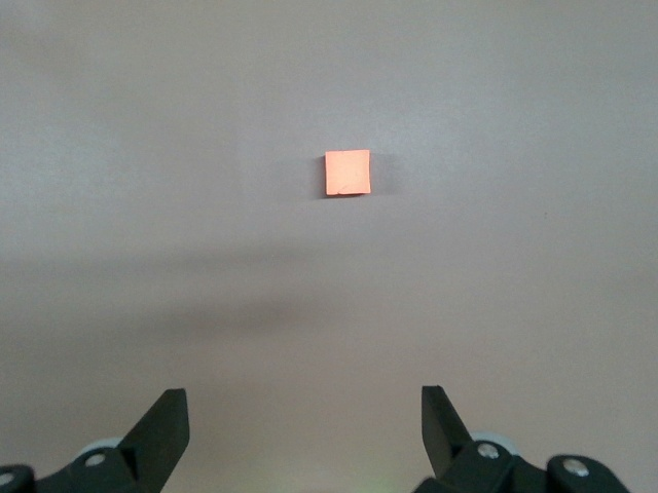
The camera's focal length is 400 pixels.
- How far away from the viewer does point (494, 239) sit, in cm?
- 62.2cm
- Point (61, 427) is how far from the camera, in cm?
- 66.4cm
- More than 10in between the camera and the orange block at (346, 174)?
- Yes
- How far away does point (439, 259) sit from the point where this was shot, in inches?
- 24.7in
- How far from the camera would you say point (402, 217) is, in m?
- 0.617m
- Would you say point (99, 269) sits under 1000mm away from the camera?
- Yes
